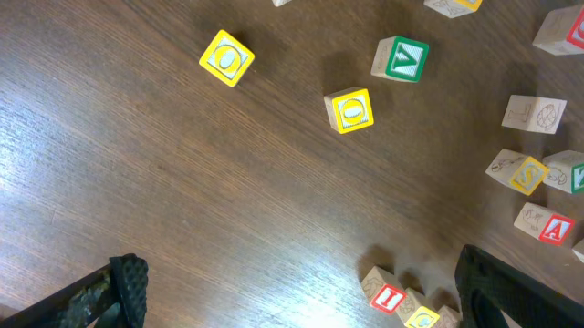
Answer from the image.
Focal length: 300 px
Are the gripper fingertips closer than 30 inches to the cube at pixel column 555, row 227? Reply YES or NO.
YES.

